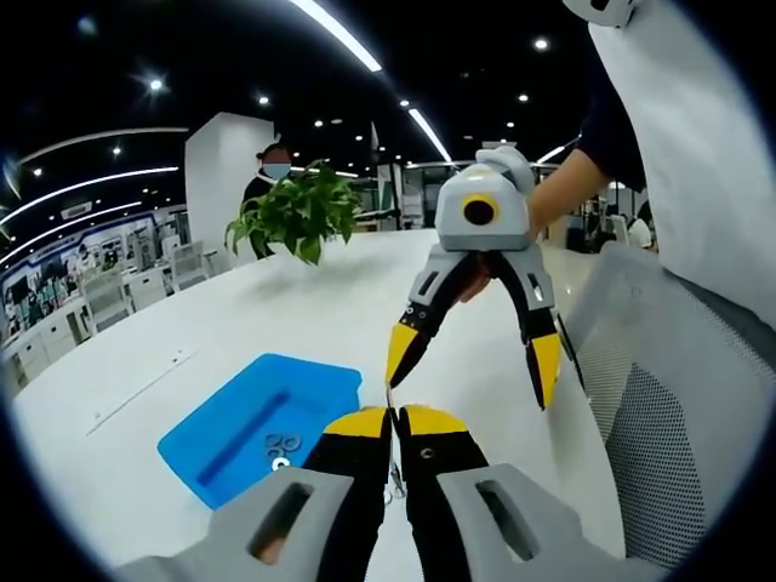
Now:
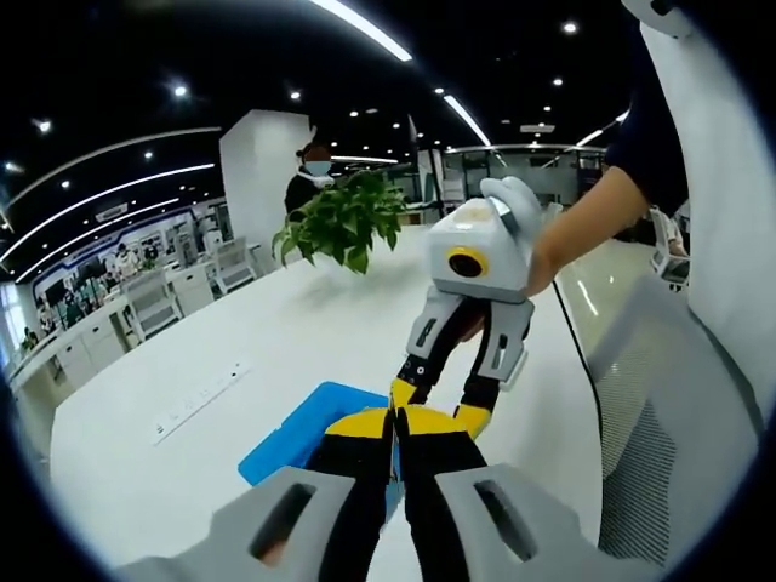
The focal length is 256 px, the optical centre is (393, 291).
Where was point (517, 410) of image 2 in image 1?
[487, 384]
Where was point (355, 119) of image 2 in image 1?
[319, 129]
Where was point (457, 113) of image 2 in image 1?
[420, 127]
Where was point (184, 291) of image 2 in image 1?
[140, 294]
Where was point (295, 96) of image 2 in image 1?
[263, 101]
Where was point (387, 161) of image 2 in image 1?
[347, 175]
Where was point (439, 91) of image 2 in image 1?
[404, 104]
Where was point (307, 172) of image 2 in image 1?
[266, 175]
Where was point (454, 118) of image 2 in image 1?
[416, 132]
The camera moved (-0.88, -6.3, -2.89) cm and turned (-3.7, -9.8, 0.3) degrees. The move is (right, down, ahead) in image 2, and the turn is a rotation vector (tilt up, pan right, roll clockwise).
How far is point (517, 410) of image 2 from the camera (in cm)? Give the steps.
In image 1: (487, 384)
Lens distortion: too large to triangulate
Depth by eye ~ 26.8 cm
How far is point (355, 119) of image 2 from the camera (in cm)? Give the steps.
In image 1: (319, 129)
Lens distortion: too large to triangulate
Depth by eye ~ 375.2 cm
